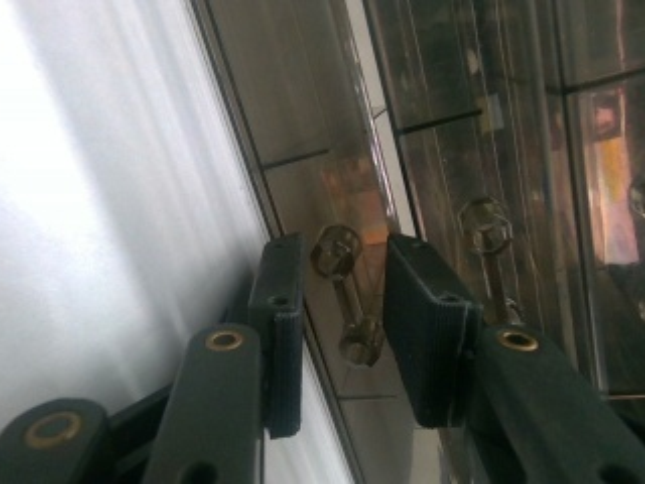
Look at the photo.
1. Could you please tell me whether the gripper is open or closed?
It is open.
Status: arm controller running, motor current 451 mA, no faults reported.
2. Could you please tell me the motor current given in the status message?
The motor current is 451 mA.
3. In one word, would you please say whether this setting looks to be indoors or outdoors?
Indoors
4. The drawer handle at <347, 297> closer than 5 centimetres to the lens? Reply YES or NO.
NO
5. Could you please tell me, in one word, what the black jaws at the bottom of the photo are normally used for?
Gripping
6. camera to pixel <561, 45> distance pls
7.2 centimetres
